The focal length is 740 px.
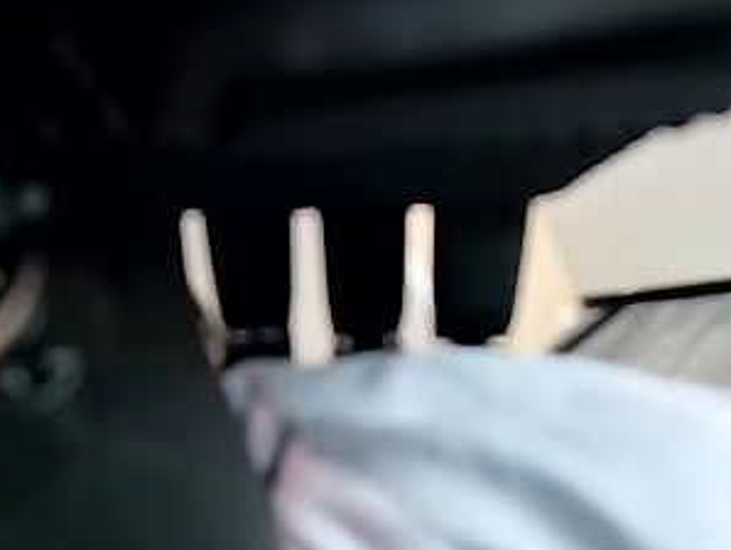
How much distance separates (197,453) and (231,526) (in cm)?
1.0

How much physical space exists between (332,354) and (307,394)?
1.5cm

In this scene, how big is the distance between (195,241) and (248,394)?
2.7 centimetres

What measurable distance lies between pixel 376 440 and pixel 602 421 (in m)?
0.035

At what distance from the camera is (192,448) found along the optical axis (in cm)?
7.2

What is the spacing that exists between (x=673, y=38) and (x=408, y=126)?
0.021 metres

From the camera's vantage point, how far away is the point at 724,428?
112 mm

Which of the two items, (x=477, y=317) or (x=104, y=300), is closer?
(x=104, y=300)

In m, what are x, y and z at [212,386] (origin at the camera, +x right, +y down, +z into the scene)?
(-0.016, 0.011, 0.074)

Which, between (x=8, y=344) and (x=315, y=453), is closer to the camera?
(x=8, y=344)

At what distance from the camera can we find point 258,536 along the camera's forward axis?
0.080 m

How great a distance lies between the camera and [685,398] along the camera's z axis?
115mm

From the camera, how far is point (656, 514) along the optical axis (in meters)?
0.104

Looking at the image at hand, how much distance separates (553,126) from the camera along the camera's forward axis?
0.064 metres

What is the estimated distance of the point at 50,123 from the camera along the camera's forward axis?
2.38 inches

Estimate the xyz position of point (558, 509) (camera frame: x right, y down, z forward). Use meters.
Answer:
(0.028, 0.034, 0.104)

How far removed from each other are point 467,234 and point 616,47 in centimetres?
6.2

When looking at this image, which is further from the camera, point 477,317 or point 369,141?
point 477,317

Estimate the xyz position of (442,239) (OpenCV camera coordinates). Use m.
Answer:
(0.012, -0.005, 0.117)

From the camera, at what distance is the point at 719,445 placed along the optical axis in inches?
4.34

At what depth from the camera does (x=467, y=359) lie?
0.390 ft
